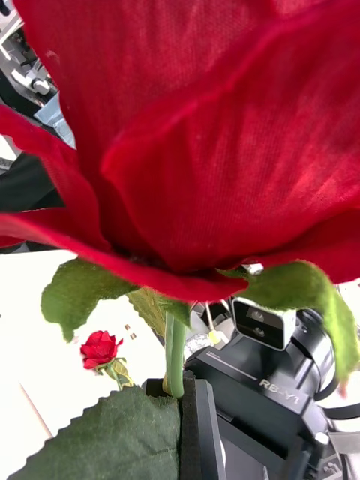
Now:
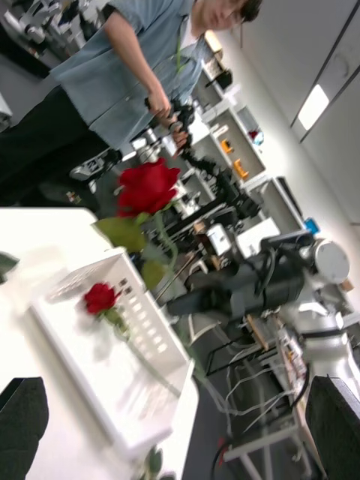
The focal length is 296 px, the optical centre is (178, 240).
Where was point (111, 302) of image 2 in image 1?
[111, 354]
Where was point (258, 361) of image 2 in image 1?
hidden
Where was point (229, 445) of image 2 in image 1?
out of view
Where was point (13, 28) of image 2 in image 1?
[19, 84]
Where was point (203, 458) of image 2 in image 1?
out of view
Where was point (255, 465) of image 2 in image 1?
out of view
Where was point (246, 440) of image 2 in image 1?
out of view
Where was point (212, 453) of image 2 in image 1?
out of view
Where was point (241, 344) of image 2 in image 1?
hidden
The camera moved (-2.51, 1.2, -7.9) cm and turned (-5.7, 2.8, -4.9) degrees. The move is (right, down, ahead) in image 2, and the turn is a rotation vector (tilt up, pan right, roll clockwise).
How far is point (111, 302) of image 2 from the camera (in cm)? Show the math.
Match in image 1: (111, 354)
Lens distortion: small
Corrected for the turn = (111, 354) rotated by (5.7, -2.8, 4.9) degrees = (90, 316)
Shift in x = 90 - 111 = -21 px
Pixels from centre = 90 - 178 = -88 px
Depth = (focal length * move right - pixels from centre * move ahead) / shift = (296 * (-2.51) - (-88) * (-7.9)) / (-21) = (-742.96 - 695.2) / (-21) = -1438.16 / (-21) = 68.5 cm
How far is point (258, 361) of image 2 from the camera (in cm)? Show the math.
Match in image 1: hidden, so can't triangulate
Depth by eye ≈ 424.9 cm
